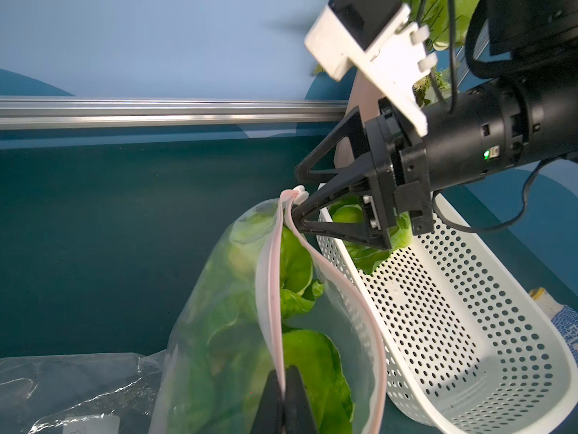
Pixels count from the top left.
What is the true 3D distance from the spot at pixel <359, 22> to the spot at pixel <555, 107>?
About 4.6 inches.
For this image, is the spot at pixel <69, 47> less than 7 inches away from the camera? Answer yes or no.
No.
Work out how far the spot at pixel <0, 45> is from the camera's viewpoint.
About 12.1 inches.
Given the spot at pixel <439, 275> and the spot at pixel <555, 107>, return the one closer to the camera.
The spot at pixel <555, 107>.
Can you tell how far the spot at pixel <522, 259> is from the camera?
About 20.1 inches.
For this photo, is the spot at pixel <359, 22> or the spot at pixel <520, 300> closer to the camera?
The spot at pixel <359, 22>.
